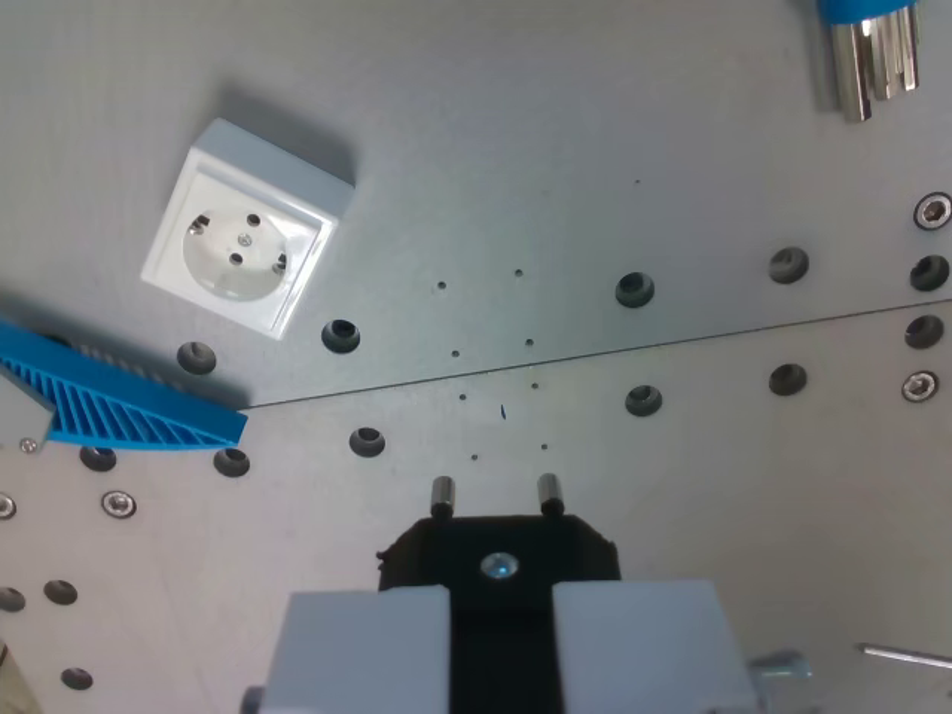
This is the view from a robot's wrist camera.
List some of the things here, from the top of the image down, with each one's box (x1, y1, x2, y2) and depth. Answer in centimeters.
- blue holder with metal pins: [820, 0, 919, 122]; 35.9 cm
- metal rod: [897, 6, 919, 91]; 36.7 cm
- metal rod: [867, 13, 897, 101]; 35.8 cm
- metal rod: [832, 24, 872, 123]; 36.4 cm
- white power socket: [141, 119, 354, 339]; 36.8 cm
- blue ribbed plastic part: [0, 321, 247, 451]; 40.6 cm
- metal screw: [901, 372, 939, 403]; 45.1 cm
- metal screw: [101, 491, 137, 519]; 47.2 cm
- metal rod: [857, 643, 952, 669]; 53.6 cm

